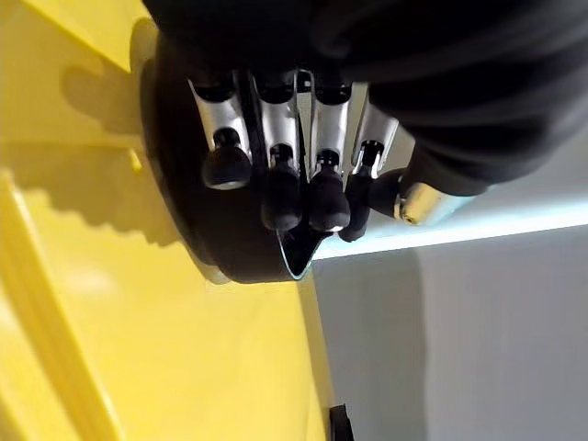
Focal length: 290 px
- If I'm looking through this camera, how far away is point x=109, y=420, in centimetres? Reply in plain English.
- From the viewpoint of this photo, point x=109, y=420 is 7.8 cm away.
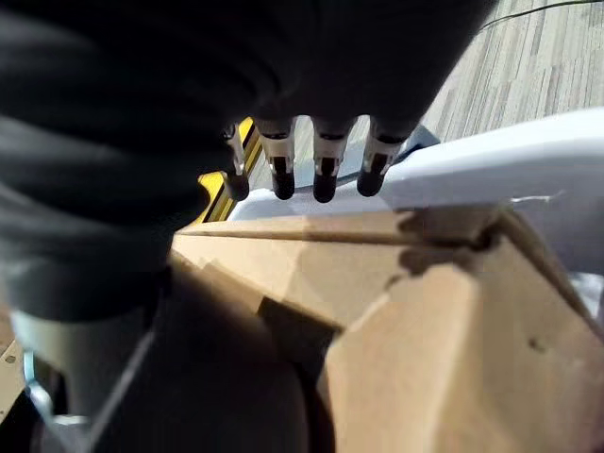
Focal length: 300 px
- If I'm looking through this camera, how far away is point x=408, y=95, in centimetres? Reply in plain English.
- From the viewpoint of this photo, point x=408, y=95 is 9.0 cm away.
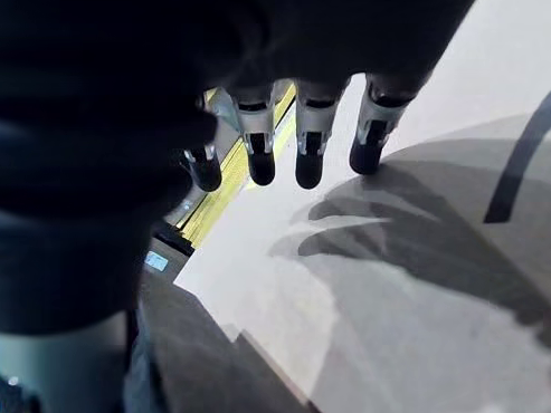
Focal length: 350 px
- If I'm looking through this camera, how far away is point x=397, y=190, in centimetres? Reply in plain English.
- From the viewpoint of this photo, point x=397, y=190 is 16.3 cm away.
